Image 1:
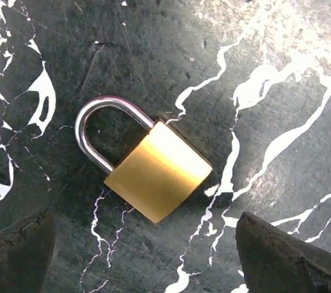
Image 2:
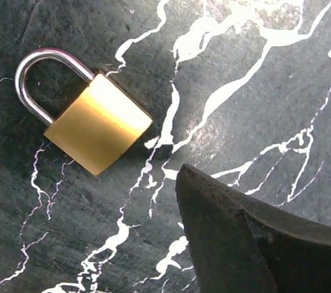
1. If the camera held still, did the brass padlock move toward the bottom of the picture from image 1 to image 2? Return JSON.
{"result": "no"}
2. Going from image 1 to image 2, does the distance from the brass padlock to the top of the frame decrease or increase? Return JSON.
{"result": "decrease"}
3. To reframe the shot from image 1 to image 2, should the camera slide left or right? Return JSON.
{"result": "right"}
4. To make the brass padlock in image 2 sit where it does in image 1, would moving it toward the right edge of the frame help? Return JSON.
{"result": "yes"}
